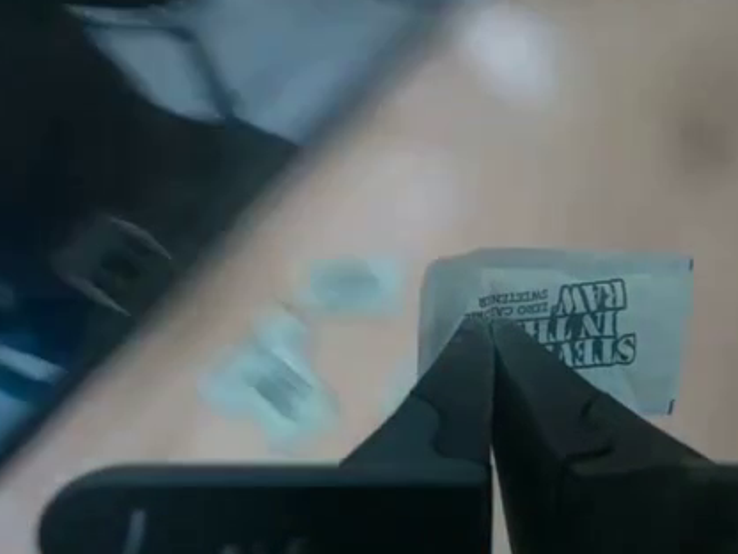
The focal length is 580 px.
**Question:** Report the point-to-point distance between the point at column 188, row 409 and the point at column 463, row 199. (in millimetres)
**Answer:** Approximately 187 millimetres.

**Question:** Does the point at column 275, row 522 fall at a range of less than 20 millimetres from the camera? Answer yes or no.
**Answer:** No

**Question:** What's the camera's distance to the point at column 149, row 370, in millimetres?
**Answer:** That's 347 millimetres.

**Question:** Tell me which of the point at column 259, row 416 and the point at column 540, row 80 is more distant from the lens.
**Answer:** The point at column 540, row 80 is further away.

**Question:** How far is the point at column 188, row 409 from me, looking through this camera, in millimetres?
**Answer:** Estimated at 316 millimetres.

